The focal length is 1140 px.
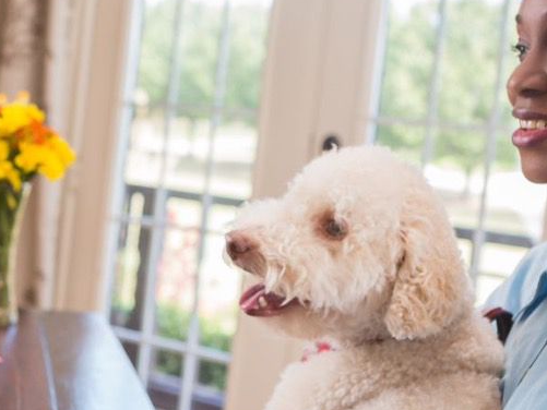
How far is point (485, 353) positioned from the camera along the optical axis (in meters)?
1.31

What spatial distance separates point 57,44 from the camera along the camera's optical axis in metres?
3.69

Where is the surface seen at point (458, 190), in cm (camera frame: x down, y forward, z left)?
(-4, 321, -52)

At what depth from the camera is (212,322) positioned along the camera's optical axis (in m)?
3.66

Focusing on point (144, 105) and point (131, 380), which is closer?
point (131, 380)

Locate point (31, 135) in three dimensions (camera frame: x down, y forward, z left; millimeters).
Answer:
(-131, 2157, 458)

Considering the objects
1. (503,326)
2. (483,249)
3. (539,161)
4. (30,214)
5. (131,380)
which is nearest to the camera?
(539,161)

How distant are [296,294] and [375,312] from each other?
102 mm

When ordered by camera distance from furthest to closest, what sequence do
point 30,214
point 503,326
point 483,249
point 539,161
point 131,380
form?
point 30,214
point 483,249
point 131,380
point 503,326
point 539,161

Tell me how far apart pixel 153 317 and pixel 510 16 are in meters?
1.53

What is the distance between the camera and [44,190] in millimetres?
3672

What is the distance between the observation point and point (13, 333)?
2.11m

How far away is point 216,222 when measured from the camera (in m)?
3.63

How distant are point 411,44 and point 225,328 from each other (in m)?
1.08

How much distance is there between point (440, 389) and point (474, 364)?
0.06 metres

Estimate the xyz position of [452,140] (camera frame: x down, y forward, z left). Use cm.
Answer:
(-18, 323, -51)

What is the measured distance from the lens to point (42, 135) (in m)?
2.17

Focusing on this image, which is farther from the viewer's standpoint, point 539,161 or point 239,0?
point 239,0

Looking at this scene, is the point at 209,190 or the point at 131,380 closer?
the point at 131,380

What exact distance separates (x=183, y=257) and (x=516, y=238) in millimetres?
1133

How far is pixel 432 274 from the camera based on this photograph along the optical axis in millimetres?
1279

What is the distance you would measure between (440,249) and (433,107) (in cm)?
200

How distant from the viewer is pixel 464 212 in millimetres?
3193
